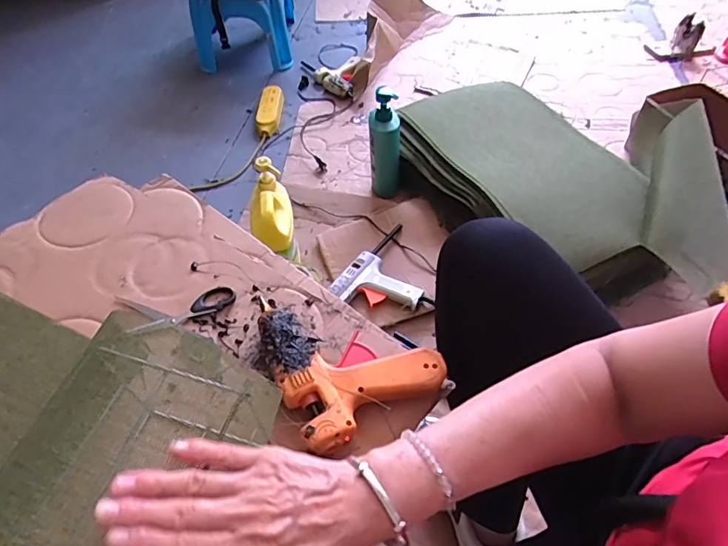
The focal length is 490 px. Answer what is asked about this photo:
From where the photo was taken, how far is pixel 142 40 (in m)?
1.64

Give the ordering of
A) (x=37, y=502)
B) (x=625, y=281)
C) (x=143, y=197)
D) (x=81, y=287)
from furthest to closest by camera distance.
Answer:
(x=625, y=281)
(x=143, y=197)
(x=81, y=287)
(x=37, y=502)

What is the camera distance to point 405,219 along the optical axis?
3.517 feet

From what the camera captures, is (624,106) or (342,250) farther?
(624,106)

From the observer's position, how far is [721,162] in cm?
99.5

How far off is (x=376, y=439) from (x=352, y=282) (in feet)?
1.67

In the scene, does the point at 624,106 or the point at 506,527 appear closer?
the point at 506,527

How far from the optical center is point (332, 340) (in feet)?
1.80

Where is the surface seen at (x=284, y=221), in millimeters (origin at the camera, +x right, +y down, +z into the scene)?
(-141, -92, 876)

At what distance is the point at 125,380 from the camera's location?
13.48 inches

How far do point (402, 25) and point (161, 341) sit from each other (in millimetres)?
1321

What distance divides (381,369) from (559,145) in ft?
2.41

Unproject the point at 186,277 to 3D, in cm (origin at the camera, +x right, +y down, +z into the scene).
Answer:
(-21.5, 0.5, 59.9)

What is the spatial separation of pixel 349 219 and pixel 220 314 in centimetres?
56.4

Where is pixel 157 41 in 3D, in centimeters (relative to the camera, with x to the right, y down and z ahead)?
(-67.9, -76.4, 162.4)

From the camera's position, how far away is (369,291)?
0.95 meters

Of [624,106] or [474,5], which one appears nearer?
[624,106]

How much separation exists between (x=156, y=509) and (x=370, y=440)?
0.748 feet

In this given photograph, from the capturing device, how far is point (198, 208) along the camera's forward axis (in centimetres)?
68.0

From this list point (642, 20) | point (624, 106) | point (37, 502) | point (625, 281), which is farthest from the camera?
point (642, 20)

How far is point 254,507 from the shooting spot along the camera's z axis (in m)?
0.31

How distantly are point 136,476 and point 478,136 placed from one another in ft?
3.09

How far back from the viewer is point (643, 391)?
330 mm
